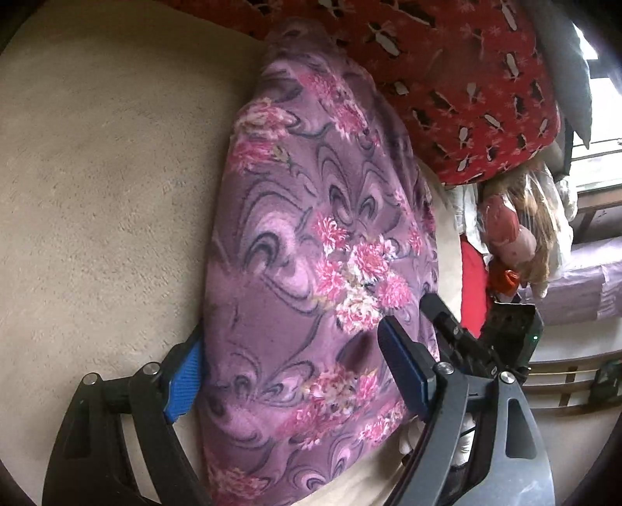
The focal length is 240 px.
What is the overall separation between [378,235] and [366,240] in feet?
0.05

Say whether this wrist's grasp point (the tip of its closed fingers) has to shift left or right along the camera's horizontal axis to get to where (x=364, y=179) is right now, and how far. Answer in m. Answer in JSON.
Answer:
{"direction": "right", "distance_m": 0.037}

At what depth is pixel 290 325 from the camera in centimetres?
9.5

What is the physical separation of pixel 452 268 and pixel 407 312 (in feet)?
0.78

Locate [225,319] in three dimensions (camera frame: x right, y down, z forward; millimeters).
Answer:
(-31, 25, 89)

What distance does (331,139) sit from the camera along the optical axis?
0.12m

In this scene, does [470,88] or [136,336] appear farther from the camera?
[470,88]

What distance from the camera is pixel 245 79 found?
0.441ft

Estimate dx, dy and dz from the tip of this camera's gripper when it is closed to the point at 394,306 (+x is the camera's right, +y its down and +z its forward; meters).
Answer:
(0.057, -0.004, 0.011)

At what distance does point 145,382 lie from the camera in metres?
0.06

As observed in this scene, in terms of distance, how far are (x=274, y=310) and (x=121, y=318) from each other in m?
0.07

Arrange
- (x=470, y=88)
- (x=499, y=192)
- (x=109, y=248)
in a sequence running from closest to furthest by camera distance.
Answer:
1. (x=109, y=248)
2. (x=470, y=88)
3. (x=499, y=192)

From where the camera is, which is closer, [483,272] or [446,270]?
[446,270]

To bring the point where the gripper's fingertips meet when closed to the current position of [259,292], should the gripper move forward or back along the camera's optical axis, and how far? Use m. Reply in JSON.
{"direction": "back", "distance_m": 0.039}

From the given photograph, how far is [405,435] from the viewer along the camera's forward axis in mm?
191

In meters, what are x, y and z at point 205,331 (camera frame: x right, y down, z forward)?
(-0.042, 0.032, 0.092)

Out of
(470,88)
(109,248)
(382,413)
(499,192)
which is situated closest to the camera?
(109,248)

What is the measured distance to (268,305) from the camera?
0.09m

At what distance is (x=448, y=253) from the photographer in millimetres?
320

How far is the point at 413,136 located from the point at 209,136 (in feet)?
1.08

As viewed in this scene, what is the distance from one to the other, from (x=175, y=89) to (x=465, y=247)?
2.136ft

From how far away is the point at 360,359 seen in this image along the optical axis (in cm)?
11.9

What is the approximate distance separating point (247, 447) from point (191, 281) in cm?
8.1

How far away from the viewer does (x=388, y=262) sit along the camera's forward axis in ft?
0.48

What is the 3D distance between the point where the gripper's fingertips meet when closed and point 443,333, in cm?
11.9

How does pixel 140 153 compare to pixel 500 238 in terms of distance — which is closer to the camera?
pixel 140 153

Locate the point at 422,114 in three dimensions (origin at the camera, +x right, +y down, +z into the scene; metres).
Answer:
(0.171, -0.205, 0.272)
